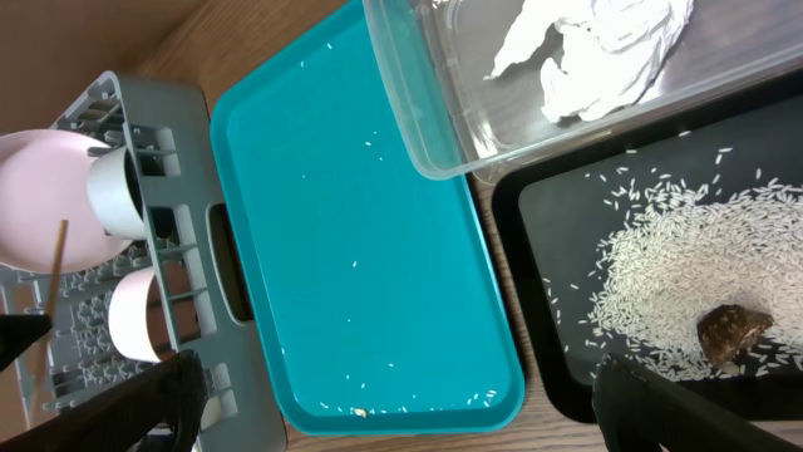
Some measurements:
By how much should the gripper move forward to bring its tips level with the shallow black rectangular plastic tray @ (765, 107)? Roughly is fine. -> 0.19 meters
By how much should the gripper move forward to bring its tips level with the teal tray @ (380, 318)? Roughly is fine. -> 0.26 meters
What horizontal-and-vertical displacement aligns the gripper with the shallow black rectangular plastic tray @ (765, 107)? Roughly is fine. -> Right: 0.23 meters, up: 0.03 meters
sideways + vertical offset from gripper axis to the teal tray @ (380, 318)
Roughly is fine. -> Left: 0.02 meters, down: 0.19 meters
